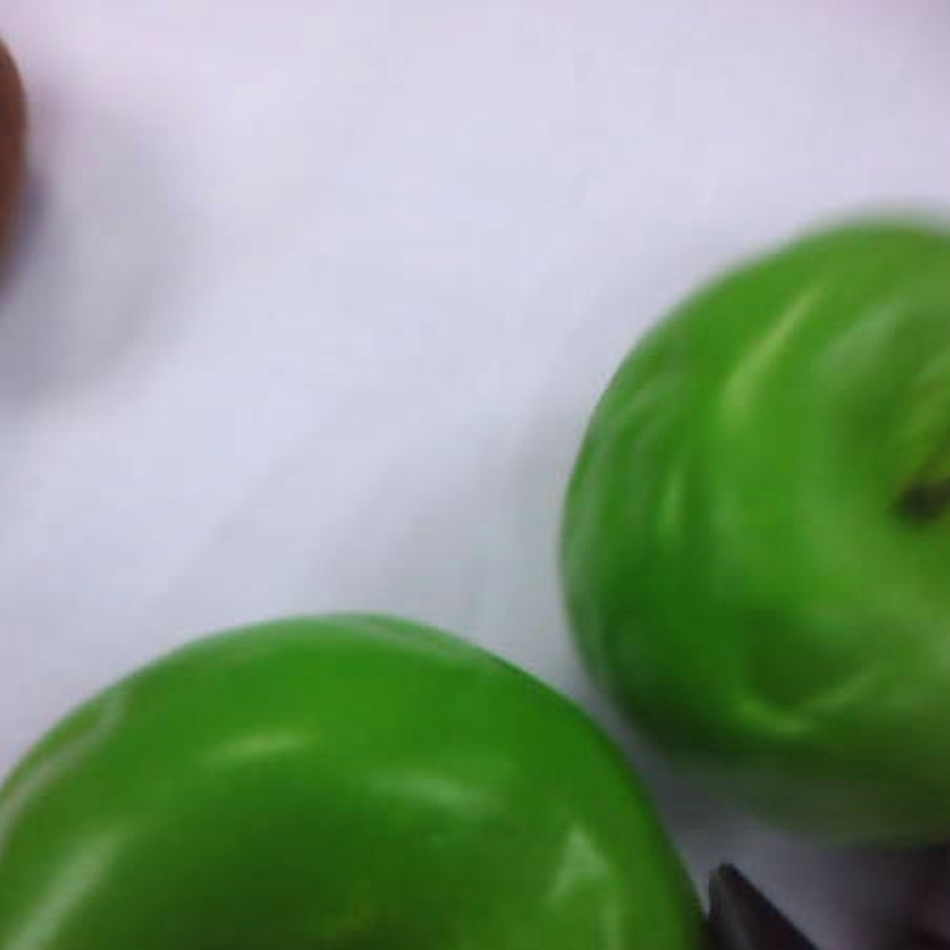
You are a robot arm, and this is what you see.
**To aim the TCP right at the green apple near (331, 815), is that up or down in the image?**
Judging by the wrist camera, the tool tip reaches alignment with the green apple near (331, 815) by moving up.

